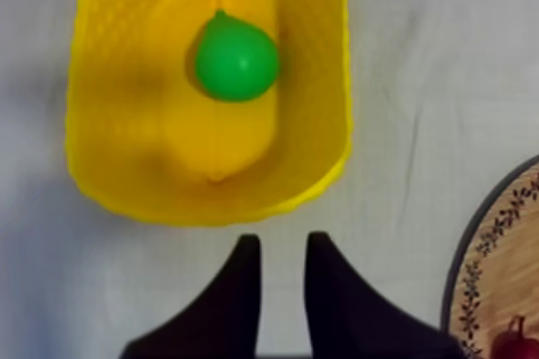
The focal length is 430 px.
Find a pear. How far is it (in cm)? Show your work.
Location: (235, 58)
Edges: (198, 43), (273, 81)
Size in the image = sqrt((273 - 198)**2 + (81 - 43)**2) = 84 px
Real size ~ 6.8 cm
Depth = focal length * real size / size in the image = 430 * 6.8 / 84 = 34.8 cm
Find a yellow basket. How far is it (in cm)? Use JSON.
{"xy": [125, 122], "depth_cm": 33.7}
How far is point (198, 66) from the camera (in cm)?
33.8
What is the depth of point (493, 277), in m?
0.385
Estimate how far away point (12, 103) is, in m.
0.390
